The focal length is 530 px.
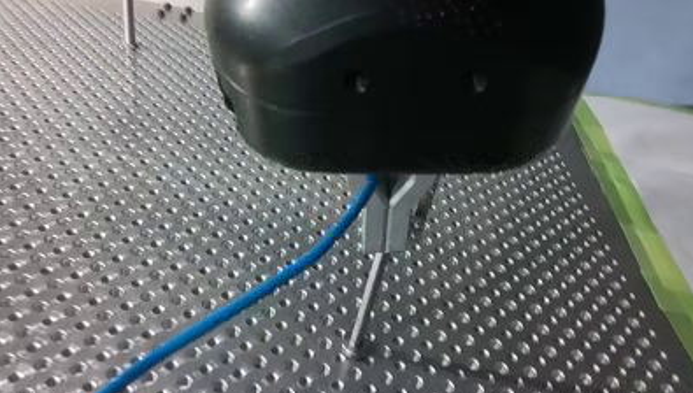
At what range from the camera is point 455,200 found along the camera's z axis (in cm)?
50.5

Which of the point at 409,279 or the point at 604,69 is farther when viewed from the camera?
the point at 604,69

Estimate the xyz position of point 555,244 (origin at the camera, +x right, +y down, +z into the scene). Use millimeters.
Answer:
(188, 43, 480)

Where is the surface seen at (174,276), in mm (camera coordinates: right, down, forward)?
(-120, 56, 370)

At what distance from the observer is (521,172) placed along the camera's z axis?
1.871ft

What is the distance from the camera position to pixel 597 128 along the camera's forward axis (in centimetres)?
69.8

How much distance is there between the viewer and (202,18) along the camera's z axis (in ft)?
2.481

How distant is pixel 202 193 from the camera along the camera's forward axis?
0.448m

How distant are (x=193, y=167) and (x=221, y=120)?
90 millimetres

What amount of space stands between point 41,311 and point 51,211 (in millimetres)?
101

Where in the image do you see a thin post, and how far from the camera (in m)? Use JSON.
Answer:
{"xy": [367, 299], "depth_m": 0.315}

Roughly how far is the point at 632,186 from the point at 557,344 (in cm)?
28.9

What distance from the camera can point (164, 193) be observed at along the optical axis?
17.29 inches

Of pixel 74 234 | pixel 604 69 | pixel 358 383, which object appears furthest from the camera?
pixel 604 69

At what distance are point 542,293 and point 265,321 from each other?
8.70 inches

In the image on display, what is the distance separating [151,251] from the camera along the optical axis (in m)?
0.385

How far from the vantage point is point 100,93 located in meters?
0.548

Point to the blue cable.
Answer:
(258, 292)

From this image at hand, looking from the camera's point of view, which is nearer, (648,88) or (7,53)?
(7,53)
